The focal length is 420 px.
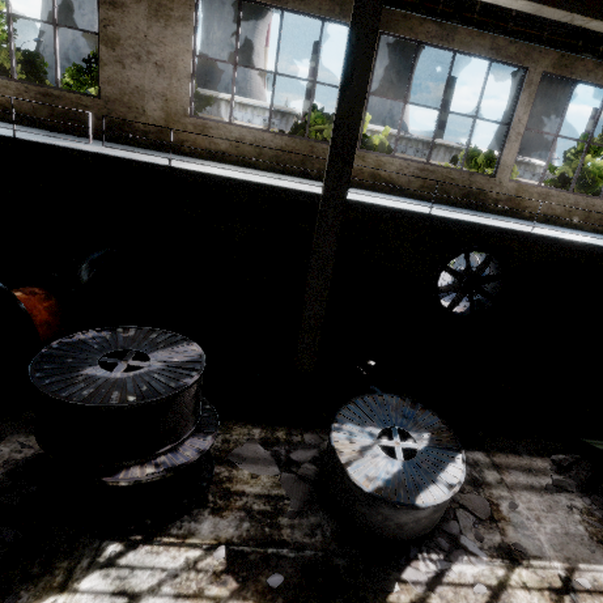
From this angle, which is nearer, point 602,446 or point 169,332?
point 169,332

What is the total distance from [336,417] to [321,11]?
8.81 metres

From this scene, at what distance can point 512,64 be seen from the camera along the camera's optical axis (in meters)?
9.69

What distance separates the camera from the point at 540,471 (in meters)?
7.54

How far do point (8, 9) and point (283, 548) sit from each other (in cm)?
1196

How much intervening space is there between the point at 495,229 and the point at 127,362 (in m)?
7.47

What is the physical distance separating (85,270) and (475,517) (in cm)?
882

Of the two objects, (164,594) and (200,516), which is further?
(200,516)

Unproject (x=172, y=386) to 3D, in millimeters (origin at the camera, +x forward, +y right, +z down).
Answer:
(5525, -1616, 1090)

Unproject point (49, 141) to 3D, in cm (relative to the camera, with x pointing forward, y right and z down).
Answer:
(842, -469, -299)

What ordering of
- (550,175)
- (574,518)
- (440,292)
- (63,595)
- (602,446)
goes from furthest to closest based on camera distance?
(550,175), (440,292), (602,446), (574,518), (63,595)

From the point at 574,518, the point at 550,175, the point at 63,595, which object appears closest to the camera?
the point at 63,595

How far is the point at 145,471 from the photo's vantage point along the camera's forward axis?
5.35 meters

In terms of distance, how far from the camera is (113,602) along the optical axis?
4744 mm

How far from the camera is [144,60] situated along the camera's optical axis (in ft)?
32.4

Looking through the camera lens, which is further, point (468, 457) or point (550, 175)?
point (550, 175)

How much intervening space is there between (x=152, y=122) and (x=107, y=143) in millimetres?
1129

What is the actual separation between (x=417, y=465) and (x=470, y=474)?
2063 millimetres

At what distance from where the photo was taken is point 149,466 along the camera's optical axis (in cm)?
542

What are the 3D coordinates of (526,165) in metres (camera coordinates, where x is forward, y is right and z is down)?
(51.58, 29.26, -17.57)

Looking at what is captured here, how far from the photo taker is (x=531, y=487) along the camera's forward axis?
7.11 meters

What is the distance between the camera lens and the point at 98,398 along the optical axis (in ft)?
16.8

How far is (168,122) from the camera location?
10319 mm
